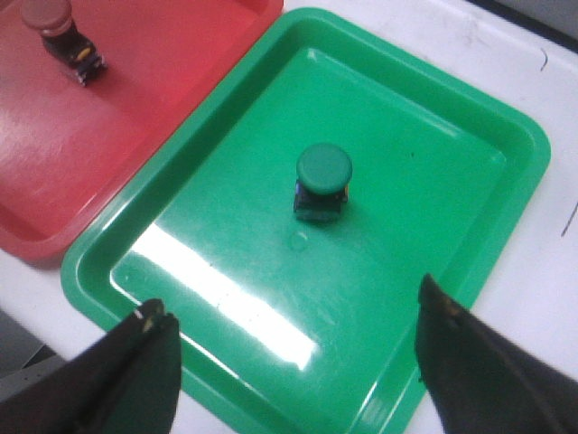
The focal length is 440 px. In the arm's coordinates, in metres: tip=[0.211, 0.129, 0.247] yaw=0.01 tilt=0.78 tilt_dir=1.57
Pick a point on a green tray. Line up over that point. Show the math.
Green tray: at (295, 311)
Where the gripper would land: (293, 378)
Gap right in the image ≈ 0.002 m
Gap up in the image ≈ 0.045 m
Image right, in the arm's axes = (cos(yaw), sin(yaw)) = (cos(0.01), sin(0.01)) = (1.000, 0.010)
Image up, in the arm's axes = (-sin(yaw), cos(yaw)) = (-0.010, 1.000)
Move = gap right * image right + gap up * image up = 0.002 * (1.000, 0.010) + 0.045 * (-0.010, 1.000) = (0.002, 0.045) m
Target = tip + move = (0.211, 0.129) + (0.002, 0.045) = (0.213, 0.174) m
Distance to move = sqrt(0.002^2 + 0.045^2) = 0.045 m
Lined up before the move (within 0.02 m)? 0.045 >= 0.02, so no
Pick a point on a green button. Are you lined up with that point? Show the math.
Green button: at (323, 165)
Where the gripper would land: (293, 378)
Gap right in the image ≈ 0.022 m
Gap up in the image ≈ 0.126 m
Image right, in the arm's axes = (cos(yaw), sin(yaw)) = (cos(0.01), sin(0.01)) = (1.000, 0.010)
Image up, in the arm's axes = (-sin(yaw), cos(yaw)) = (-0.010, 1.000)
Move = gap right * image right + gap up * image up = 0.022 * (1.000, 0.010) + 0.126 * (-0.010, 1.000) = (0.021, 0.126) m
Target = tip + move = (0.211, 0.129) + (0.021, 0.126) = (0.232, 0.255) m
Distance to move = sqrt(0.021^2 + 0.126^2) = 0.128 m
Lined up (within 0.02 m)? 0.128 >= 0.02, so no
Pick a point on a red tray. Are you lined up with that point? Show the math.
Red tray: at (75, 140)
Where the gripper would land: (293, 378)
Gap right in the image ≈ -0.180 m
Gap up in the image ≈ 0.189 m
Image right, in the arm's axes = (cos(yaw), sin(yaw)) = (cos(0.01), sin(0.01)) = (1.000, 0.010)
Image up, in the arm's axes = (-sin(yaw), cos(yaw)) = (-0.010, 1.000)
Move = gap right * image right + gap up * image up = -0.180 * (1.000, 0.010) + 0.189 * (-0.010, 1.000) = (-0.182, 0.187) m
Target = tip + move = (0.211, 0.129) + (-0.182, 0.187) = (0.029, 0.316) m
Distance to move = sqrt((-0.182)^2 + 0.187^2) = 0.261 m
Lined up (within 0.02 m)? 0.261 >= 0.02, so no
